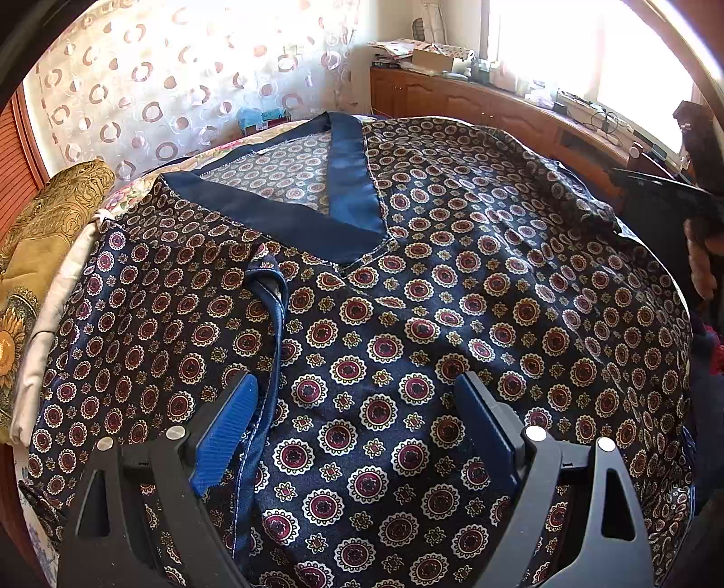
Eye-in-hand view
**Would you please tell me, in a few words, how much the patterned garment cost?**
Can't tell from the photo.

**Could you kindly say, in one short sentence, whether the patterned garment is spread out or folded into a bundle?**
The patterned garment is spread out.

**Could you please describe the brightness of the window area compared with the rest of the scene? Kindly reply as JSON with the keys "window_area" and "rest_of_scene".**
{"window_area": "very bright and washed out", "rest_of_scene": "well lit with visible detail"}

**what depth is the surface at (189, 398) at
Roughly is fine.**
111 millimetres.

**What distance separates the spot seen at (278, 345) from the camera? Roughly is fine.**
126 millimetres.

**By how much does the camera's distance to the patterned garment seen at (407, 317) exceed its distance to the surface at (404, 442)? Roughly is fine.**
33 millimetres.

